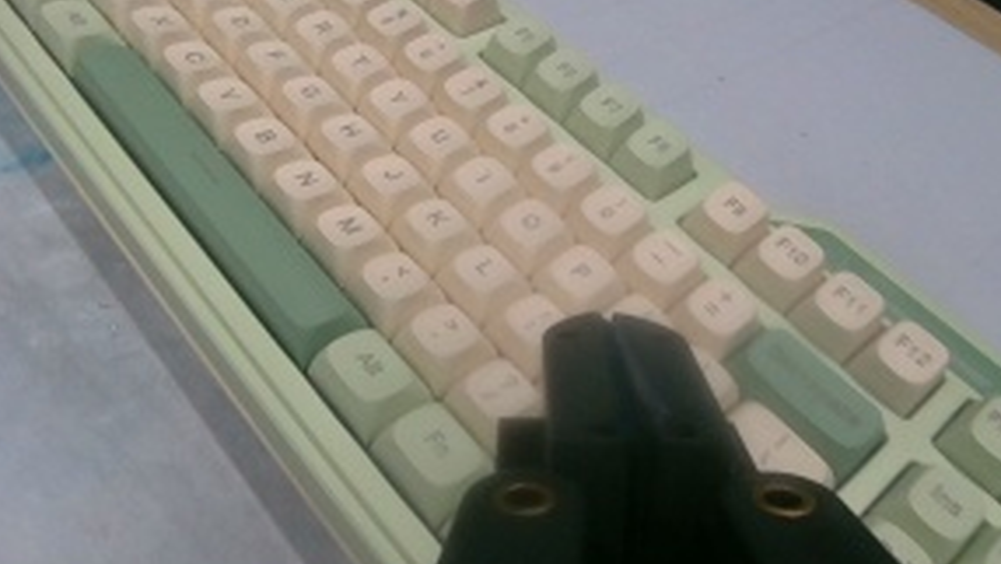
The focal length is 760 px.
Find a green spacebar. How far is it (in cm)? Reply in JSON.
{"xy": [302, 306], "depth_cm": 16.6}
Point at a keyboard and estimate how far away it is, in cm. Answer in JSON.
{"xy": [379, 180], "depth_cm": 19.1}
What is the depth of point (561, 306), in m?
0.182
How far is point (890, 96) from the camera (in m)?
0.322
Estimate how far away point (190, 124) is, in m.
0.195
